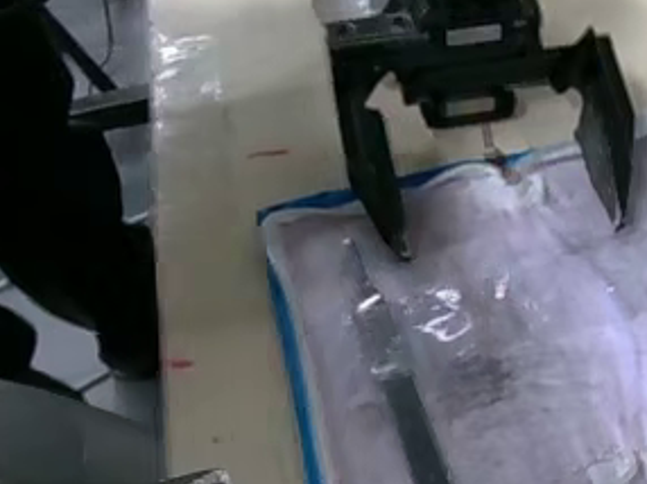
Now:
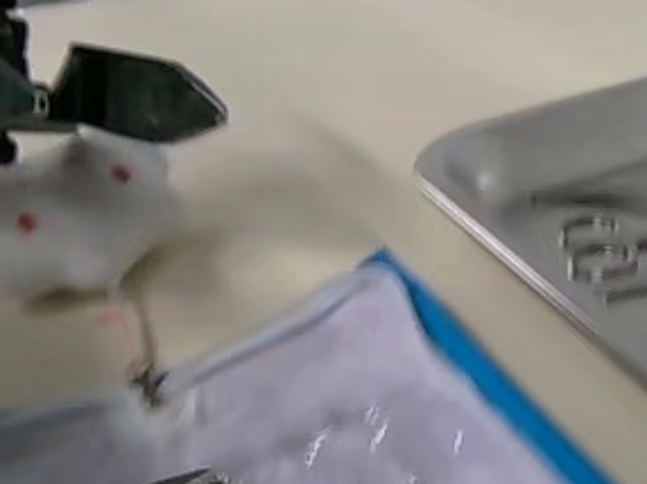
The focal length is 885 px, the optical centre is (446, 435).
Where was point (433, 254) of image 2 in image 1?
out of view
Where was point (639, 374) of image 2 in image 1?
out of view
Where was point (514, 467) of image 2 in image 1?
out of view
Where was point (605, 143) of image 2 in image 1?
out of view
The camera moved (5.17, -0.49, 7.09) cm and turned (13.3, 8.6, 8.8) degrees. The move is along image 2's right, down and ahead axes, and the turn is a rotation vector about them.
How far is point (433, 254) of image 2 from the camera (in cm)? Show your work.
In image 1: out of view, so can't triangulate
Depth by eye: about 32.2 cm
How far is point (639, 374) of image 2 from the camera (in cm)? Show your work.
In image 1: out of view, so can't triangulate
Depth by eye: about 25.6 cm
